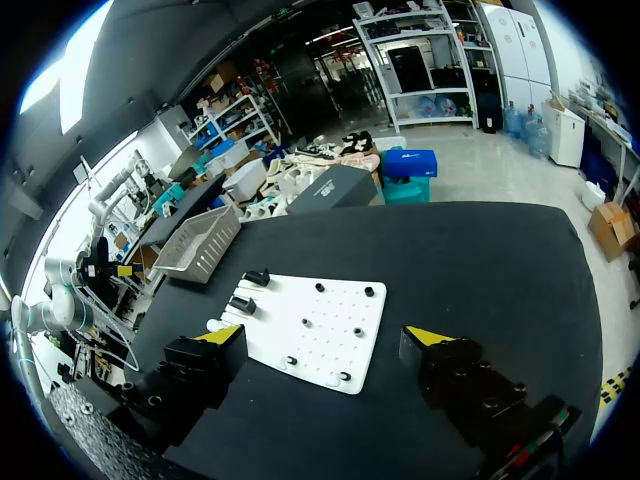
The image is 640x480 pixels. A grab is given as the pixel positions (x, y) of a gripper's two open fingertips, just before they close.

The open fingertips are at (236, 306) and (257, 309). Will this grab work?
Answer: No

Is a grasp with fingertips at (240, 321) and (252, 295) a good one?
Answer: Yes

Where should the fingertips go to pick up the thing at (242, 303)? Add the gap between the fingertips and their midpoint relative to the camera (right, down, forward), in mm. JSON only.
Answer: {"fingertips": [[246, 291], [247, 327]], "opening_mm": 82, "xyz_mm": [-140, 104, 355]}

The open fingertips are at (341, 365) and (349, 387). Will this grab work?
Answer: Yes

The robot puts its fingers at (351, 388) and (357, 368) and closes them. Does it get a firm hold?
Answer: No

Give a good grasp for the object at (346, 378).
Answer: [[342, 386], [348, 366]]

